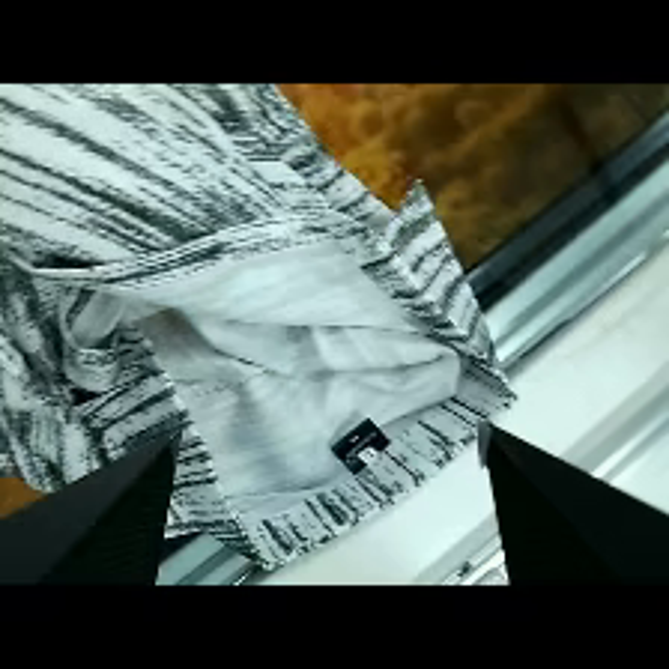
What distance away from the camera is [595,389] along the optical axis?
1.526ft

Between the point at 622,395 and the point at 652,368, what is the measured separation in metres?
0.028

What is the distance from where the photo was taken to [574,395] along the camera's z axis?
46.2cm

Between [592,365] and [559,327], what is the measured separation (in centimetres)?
3.5

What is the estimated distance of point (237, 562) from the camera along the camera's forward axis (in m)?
0.421

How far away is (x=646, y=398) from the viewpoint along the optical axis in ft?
1.558

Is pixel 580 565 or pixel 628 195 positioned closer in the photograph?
pixel 580 565

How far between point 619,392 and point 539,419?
59 millimetres

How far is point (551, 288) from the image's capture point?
1.489 feet

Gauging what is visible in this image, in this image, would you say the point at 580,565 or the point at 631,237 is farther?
the point at 631,237

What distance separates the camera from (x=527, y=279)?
45.2 cm

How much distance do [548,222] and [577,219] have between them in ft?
0.070

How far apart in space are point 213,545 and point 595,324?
0.910 ft

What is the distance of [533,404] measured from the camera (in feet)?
1.500

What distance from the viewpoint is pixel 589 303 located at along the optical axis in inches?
18.15

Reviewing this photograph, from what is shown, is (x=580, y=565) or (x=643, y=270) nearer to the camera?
(x=580, y=565)

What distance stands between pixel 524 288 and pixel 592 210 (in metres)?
0.069

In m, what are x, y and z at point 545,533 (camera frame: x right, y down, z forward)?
(0.035, 0.028, 0.106)

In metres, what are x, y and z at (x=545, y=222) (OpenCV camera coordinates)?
(0.147, -0.078, 0.452)

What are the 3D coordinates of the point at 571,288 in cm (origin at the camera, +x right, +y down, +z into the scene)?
(16.6, -3.7, 45.7)

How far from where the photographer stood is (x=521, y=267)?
1.481 ft
